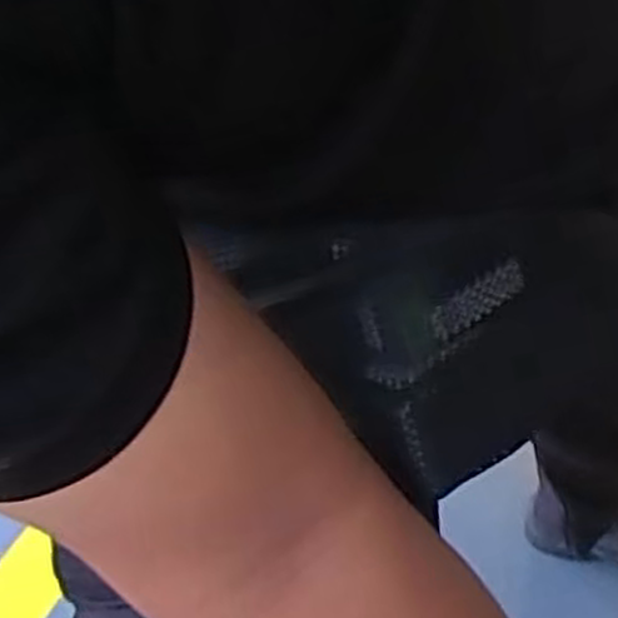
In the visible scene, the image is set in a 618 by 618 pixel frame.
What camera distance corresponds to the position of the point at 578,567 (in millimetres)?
1118

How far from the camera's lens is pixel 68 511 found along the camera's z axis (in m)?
0.286

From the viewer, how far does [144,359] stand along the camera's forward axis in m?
0.265

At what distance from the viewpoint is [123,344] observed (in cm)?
26.1

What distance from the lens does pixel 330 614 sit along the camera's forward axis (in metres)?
0.336

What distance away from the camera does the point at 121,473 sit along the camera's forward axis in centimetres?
27.4
